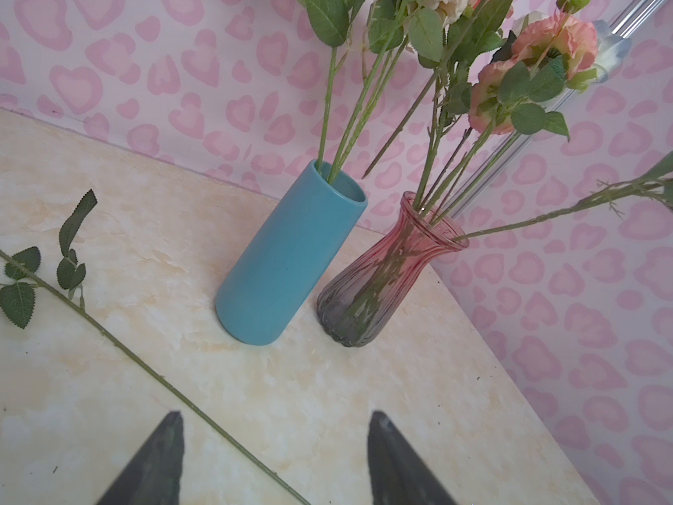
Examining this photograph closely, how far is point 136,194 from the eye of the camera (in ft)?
1.499

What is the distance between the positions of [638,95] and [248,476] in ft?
3.102

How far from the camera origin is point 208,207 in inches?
21.33

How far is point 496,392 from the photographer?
712mm

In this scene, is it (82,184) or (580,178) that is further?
(580,178)

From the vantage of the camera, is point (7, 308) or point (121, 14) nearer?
point (7, 308)

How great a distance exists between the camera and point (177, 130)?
1.836ft

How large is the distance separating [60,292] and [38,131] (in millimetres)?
284

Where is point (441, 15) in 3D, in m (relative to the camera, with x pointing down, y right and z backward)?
(-0.234, 0.107, -0.370)

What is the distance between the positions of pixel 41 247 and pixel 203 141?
348 millimetres

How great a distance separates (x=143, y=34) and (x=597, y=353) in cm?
96.9

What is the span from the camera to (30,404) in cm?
23.1

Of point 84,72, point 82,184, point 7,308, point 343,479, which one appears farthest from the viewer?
point 84,72

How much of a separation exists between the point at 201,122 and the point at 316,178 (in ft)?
1.241

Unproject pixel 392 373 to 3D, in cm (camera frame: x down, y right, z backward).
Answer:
(17.6, 8.0, -55.1)

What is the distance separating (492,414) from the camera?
64.7 centimetres

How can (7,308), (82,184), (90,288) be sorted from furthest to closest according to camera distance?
1. (82,184)
2. (90,288)
3. (7,308)

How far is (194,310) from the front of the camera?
390mm

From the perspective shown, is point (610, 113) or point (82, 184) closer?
point (82, 184)

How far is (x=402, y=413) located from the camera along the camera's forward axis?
50.4 centimetres

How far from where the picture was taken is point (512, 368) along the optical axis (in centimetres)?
84.9

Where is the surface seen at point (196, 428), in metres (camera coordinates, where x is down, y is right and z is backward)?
(0.158, -0.136, -0.305)

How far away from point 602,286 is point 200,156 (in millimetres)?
824
